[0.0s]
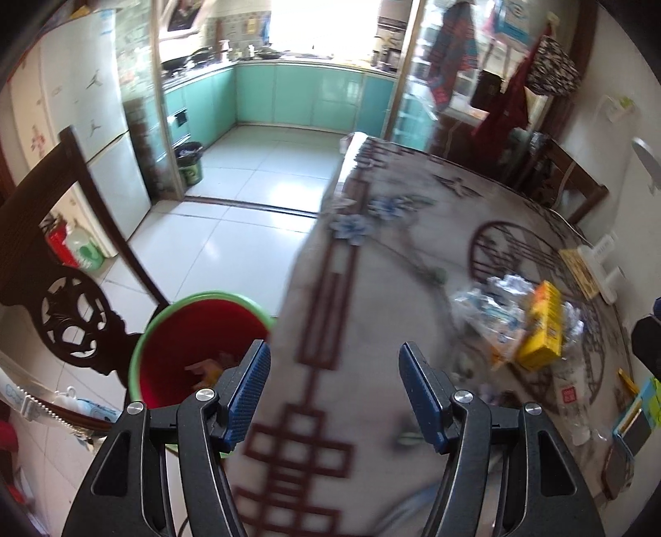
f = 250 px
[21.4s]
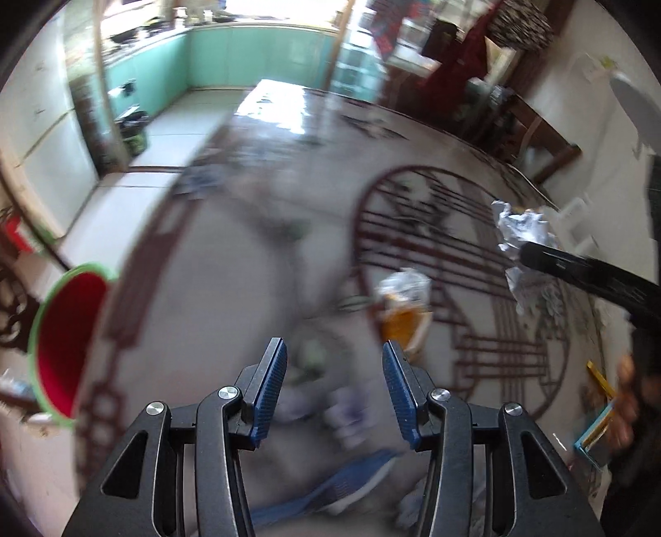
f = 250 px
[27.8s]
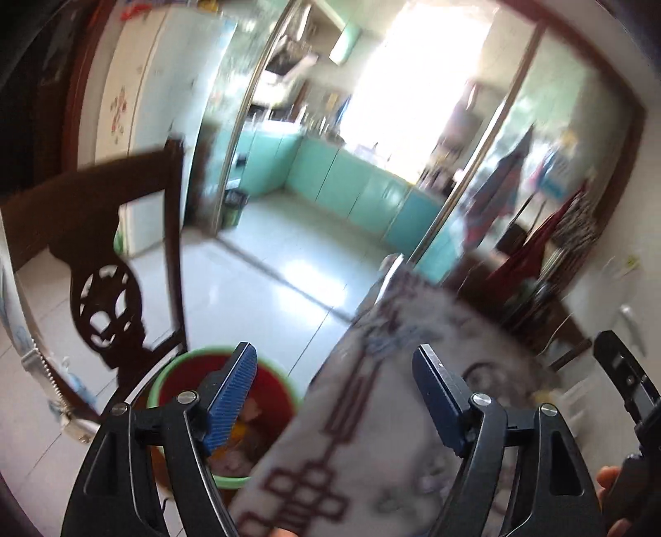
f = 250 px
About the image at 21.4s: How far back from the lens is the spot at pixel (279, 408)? 0.181 meters
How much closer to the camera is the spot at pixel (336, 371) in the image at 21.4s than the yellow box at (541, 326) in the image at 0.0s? 0.045 meters
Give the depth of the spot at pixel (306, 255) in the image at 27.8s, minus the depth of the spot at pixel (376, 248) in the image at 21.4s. 1.730 meters
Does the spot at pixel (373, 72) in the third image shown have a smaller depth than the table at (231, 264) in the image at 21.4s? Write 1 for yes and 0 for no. 0
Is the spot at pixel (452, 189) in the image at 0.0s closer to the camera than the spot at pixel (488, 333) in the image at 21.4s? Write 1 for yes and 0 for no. 0
